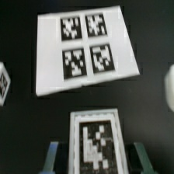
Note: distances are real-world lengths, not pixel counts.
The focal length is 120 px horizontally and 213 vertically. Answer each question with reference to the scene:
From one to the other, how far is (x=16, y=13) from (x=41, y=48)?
97 millimetres

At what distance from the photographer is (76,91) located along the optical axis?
237mm

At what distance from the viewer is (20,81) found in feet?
0.774

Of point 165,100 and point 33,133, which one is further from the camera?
point 165,100

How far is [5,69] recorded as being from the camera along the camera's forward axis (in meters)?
0.221

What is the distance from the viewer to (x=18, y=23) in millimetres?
287

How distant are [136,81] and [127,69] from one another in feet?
0.073

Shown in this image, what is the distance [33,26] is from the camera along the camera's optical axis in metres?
0.287

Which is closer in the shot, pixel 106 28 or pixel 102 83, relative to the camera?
pixel 102 83

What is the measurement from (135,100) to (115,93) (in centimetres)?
3.9

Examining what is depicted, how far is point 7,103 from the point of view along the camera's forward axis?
0.219 metres

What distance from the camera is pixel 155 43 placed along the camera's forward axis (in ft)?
0.969

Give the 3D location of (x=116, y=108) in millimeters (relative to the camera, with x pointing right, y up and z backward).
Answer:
(52, -24, -231)

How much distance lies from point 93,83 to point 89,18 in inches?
4.47

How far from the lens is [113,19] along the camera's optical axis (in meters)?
0.315

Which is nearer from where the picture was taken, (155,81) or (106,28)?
(155,81)

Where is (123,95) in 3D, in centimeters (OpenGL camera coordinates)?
(7.0, -1.1, -24.1)
